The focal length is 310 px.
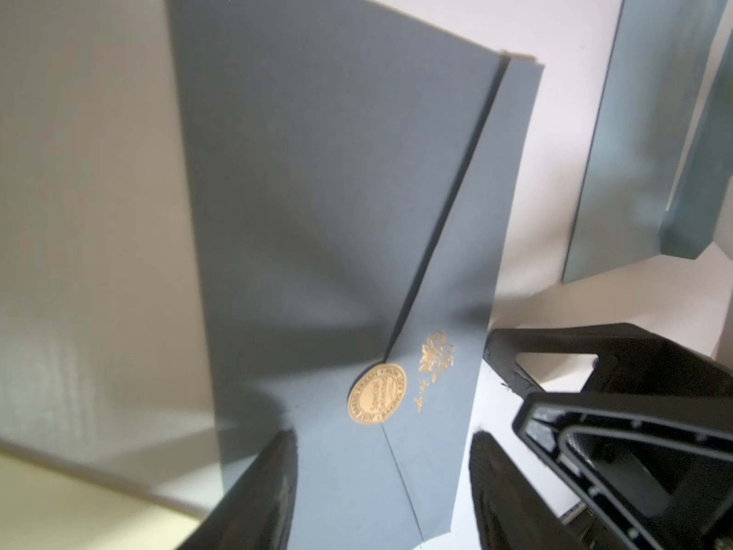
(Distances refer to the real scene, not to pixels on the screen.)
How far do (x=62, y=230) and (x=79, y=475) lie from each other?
59mm

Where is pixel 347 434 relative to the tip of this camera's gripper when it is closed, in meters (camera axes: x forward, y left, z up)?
(0.024, 0.013, -0.007)

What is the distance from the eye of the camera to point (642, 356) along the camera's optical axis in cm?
14.1

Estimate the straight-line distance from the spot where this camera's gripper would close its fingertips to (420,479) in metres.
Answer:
0.075

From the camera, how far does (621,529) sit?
100 mm

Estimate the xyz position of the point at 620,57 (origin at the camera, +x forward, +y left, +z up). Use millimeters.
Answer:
(122, -107, 85)

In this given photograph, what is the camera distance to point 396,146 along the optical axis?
0.293ft

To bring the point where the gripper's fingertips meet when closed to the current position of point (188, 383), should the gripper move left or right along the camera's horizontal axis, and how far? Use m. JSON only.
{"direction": "left", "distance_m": 0.054}

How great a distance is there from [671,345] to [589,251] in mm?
54

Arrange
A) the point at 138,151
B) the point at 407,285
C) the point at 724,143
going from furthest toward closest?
the point at 724,143 → the point at 407,285 → the point at 138,151

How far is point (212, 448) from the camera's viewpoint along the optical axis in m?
0.095

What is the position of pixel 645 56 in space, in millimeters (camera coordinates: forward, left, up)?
(129, -125, 92)

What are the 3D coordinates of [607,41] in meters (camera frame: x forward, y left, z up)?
(0.116, -0.096, 0.087)

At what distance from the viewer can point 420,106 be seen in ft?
0.289

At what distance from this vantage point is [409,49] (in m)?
0.081

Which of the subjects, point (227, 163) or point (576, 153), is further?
point (576, 153)

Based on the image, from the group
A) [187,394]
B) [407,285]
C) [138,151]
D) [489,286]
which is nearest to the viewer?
[138,151]

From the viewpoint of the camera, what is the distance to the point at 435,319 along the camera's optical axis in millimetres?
121

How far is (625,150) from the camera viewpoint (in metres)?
0.144

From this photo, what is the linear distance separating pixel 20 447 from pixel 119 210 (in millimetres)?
57

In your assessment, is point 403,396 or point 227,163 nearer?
point 227,163

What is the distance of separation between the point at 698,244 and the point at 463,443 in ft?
0.595

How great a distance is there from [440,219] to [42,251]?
3.92 inches

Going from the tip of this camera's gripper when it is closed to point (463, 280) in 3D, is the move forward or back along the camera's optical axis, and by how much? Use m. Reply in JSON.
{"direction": "forward", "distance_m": 0.025}

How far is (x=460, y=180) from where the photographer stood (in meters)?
0.103

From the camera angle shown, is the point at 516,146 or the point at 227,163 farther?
the point at 516,146

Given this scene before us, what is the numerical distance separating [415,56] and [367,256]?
5.4 centimetres
